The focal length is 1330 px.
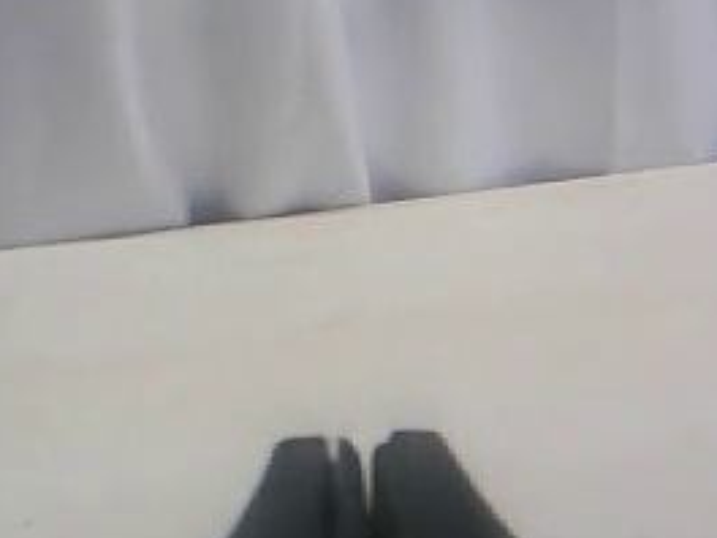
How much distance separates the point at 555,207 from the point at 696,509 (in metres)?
0.256

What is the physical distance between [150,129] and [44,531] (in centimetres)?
25.7

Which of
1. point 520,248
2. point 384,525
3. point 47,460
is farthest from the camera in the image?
point 520,248

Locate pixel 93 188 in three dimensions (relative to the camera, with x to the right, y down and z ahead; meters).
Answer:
(-0.138, -0.042, 0.694)

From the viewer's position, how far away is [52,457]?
0.528 m

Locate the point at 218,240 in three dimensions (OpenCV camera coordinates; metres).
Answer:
(-0.073, -0.015, 0.692)

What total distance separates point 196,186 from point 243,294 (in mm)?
94

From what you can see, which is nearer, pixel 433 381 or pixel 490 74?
pixel 433 381

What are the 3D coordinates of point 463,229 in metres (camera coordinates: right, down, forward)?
(0.053, -0.020, 0.679)

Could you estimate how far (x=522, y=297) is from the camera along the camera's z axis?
610mm

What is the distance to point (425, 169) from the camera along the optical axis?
71.4 cm

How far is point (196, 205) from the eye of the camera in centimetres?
71.0

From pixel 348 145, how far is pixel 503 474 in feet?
0.826

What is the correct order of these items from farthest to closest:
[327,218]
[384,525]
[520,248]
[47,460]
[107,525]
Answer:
[327,218] > [520,248] > [47,460] > [107,525] > [384,525]

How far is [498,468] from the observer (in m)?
0.494

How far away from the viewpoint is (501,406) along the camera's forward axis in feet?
1.741

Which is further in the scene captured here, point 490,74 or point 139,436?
point 490,74

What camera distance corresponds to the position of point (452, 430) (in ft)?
1.701

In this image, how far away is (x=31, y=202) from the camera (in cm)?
69.9

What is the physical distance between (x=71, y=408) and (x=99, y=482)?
0.056 m

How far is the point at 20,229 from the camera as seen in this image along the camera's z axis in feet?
2.314

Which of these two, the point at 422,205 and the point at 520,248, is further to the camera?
the point at 422,205
